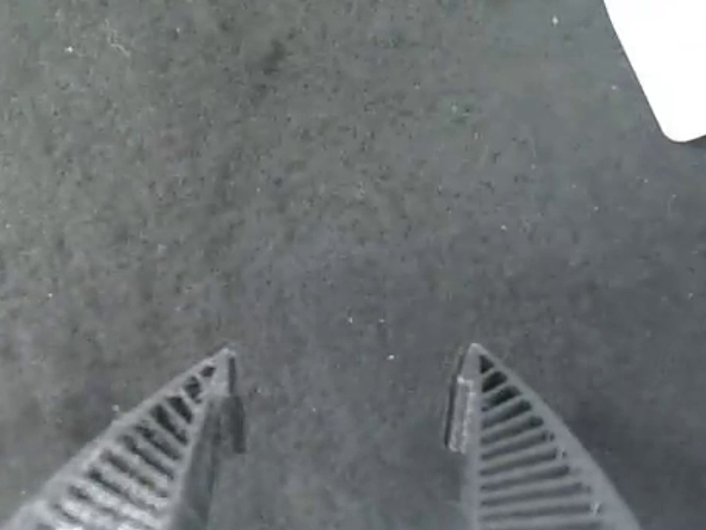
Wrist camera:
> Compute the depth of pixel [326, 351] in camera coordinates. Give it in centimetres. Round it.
~16 centimeters
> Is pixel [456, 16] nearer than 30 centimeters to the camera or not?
Yes
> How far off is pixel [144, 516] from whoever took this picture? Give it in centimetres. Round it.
~9 centimeters
